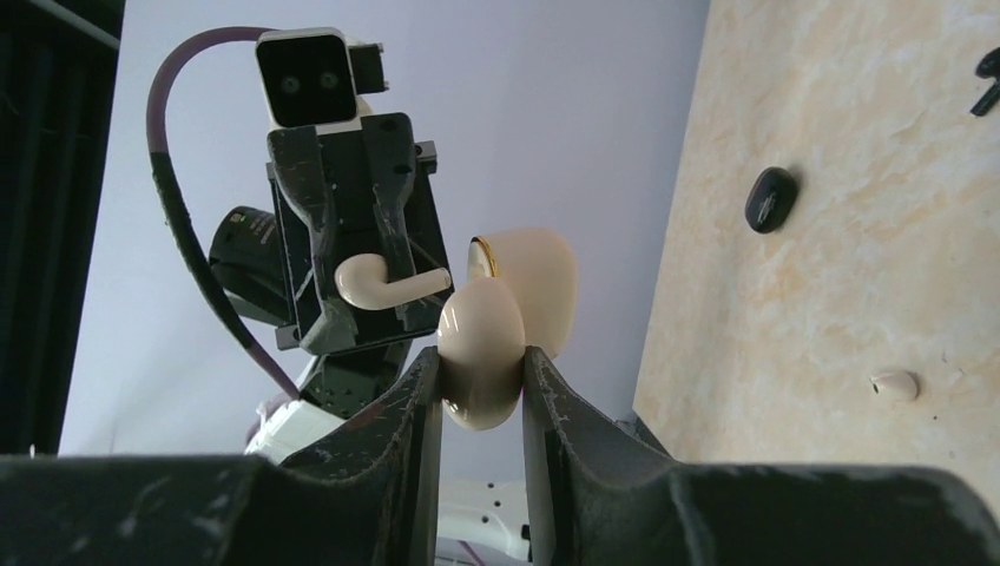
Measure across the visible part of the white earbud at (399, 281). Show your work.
True size ≈ 3.2 cm
Opposite edges: (335, 281), (451, 281)
Size in pixels = 451 - 335 = 116 px
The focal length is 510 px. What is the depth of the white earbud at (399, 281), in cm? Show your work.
Distance = focal length × true size / size in pixels = 510 × 3.2 / 116 = 14.1 cm
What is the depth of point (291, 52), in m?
0.238
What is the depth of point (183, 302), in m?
0.851
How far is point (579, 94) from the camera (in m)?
0.813
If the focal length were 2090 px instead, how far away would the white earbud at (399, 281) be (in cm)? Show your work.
Distance = focal length × true size / size in pixels = 2090 × 3.2 / 116 = 57.7 cm
